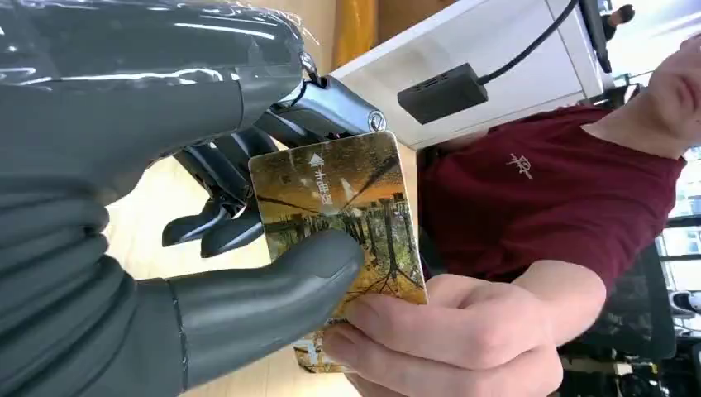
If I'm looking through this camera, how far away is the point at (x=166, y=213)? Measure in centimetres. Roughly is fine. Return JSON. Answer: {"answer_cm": 25}
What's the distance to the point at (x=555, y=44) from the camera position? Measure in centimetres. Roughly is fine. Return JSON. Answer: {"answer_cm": 31}
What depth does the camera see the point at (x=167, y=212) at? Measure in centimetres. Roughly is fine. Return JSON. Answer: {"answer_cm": 25}
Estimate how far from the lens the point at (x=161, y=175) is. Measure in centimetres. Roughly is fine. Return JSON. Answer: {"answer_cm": 25}
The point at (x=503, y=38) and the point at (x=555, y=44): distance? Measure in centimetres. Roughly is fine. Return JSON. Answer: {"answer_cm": 5}
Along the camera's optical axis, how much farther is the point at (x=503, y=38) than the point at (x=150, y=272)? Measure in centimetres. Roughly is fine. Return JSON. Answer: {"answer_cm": 7}
